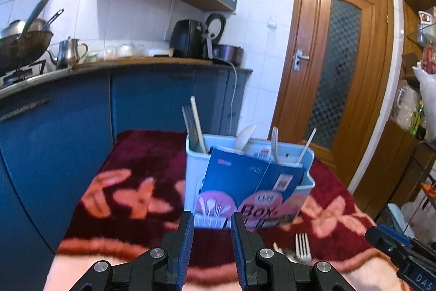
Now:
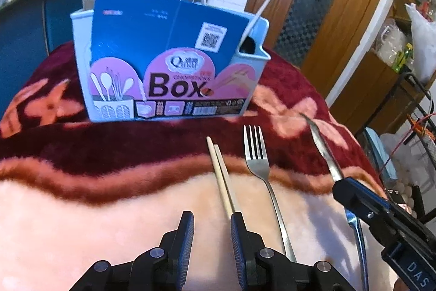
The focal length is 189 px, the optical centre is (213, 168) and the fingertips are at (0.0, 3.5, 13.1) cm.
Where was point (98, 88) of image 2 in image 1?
[203, 207]
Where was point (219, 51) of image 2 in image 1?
[286, 189]
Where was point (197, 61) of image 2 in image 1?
[273, 197]
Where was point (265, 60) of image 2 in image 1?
[311, 188]
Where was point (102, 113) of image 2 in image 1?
[199, 222]
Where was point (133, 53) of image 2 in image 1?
[233, 190]
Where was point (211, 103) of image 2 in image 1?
[276, 219]
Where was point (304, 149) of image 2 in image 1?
[334, 243]
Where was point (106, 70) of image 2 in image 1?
[213, 198]
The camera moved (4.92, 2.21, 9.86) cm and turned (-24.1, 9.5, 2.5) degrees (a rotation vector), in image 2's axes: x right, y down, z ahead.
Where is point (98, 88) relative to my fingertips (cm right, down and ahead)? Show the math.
Match in image 1: (203, 207)
Lens distortion: too large to triangulate
Depth by eye: about 13.4 cm
Right of the camera: about -10.3 cm
Down from the camera: about -7.1 cm
From the fingertips = (right, down, depth) - fingertips = (-10.3, -7.1, 13.4) - (0.0, 3.5, 13.1) = (-10.3, -10.6, 0.3) cm
Between the fingers? no
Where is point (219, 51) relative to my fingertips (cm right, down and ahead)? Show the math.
Match in image 1: (286, 189)
Lens distortion: too large to triangulate
Depth by eye: about 13.5 cm
Right of the camera: about 0.5 cm
Down from the camera: about -9.7 cm
From the fingertips = (right, down, depth) - fingertips = (0.5, -9.7, 13.5) - (0.0, 3.5, 13.1) = (0.5, -13.2, 0.4) cm
Between the fingers? no
